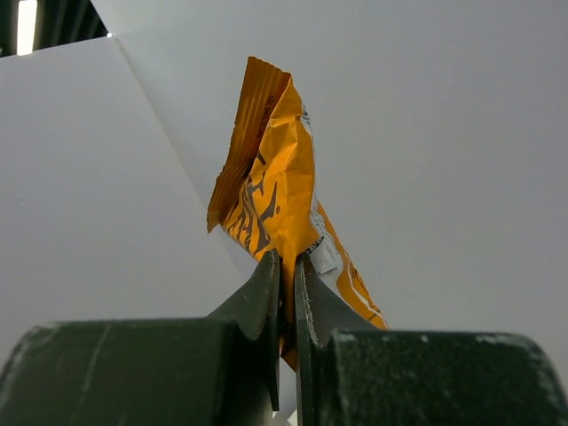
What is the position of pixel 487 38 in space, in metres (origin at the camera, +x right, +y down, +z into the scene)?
(0.188, -0.172, 0.330)

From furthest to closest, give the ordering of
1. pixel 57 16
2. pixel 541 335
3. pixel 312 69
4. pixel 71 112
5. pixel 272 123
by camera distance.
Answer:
pixel 57 16
pixel 71 112
pixel 312 69
pixel 541 335
pixel 272 123

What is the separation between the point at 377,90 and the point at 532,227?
224mm

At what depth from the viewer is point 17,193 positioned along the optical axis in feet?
1.84

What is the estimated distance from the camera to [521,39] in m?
0.32

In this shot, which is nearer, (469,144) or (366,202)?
(469,144)

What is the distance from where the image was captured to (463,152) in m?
0.37

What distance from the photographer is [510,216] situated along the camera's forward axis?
35.9cm

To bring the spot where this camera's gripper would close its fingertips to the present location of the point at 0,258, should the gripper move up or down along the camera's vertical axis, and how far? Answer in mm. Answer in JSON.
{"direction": "down", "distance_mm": 45}

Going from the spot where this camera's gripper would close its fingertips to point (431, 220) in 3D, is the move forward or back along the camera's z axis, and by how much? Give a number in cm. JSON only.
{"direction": "forward", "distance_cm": 26.4}

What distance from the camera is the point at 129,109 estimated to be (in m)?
0.68

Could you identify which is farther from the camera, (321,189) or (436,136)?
(321,189)

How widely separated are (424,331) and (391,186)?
42.0 centimetres

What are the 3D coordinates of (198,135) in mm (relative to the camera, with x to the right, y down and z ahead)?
(-180, -162, 677)

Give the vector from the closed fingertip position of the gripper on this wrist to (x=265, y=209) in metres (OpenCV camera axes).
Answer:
(-0.008, -0.022, -0.014)

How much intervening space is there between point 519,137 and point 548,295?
0.17 metres

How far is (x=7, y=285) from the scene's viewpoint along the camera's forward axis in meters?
0.54

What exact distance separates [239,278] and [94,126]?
42.7 cm

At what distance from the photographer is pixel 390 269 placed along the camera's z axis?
48.1cm

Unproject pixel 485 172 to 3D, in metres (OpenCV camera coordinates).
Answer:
(0.203, -0.048, 0.362)

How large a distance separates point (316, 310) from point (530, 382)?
2.21 inches

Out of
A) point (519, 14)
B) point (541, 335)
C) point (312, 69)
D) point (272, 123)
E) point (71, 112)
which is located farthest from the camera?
point (71, 112)

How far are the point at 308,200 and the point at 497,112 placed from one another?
312 mm

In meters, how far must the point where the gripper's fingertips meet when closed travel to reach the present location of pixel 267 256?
0.02

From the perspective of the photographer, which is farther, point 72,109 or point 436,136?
point 72,109

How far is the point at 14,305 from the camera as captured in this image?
0.55 metres

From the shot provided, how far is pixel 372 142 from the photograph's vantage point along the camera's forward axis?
436 millimetres
